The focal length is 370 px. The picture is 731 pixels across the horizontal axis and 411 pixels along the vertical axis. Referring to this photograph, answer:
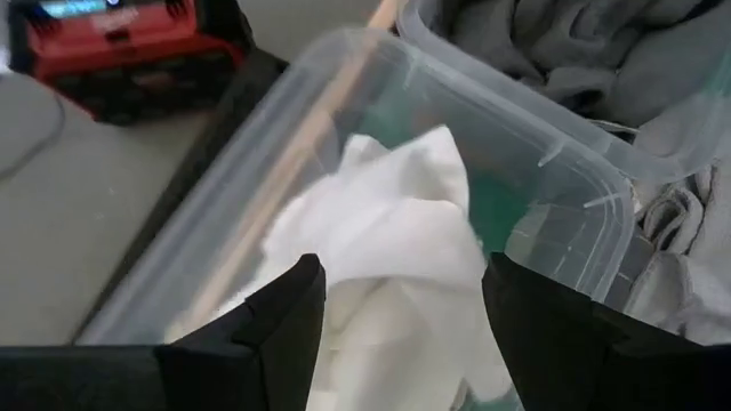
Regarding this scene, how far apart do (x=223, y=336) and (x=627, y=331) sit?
2.67 inches

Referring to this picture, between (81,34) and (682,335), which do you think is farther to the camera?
(81,34)

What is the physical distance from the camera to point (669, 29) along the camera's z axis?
0.231 m

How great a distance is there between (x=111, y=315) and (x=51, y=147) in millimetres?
1278

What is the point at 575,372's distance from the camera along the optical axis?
65 millimetres

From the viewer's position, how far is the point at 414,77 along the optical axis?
208 millimetres

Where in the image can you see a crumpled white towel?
(388, 230)

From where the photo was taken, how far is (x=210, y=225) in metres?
0.190

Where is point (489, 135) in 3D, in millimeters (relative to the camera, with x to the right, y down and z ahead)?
(71, -43, 217)

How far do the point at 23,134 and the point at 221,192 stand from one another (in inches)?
53.71

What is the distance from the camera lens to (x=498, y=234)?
326 millimetres

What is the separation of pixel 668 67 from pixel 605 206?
0.362 ft

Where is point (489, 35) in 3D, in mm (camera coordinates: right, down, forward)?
(73, -105, 222)

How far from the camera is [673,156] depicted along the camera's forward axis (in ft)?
0.632

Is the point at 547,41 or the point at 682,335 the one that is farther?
the point at 682,335

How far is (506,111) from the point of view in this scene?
0.630 ft

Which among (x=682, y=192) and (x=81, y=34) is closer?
(x=682, y=192)

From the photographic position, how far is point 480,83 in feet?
0.628
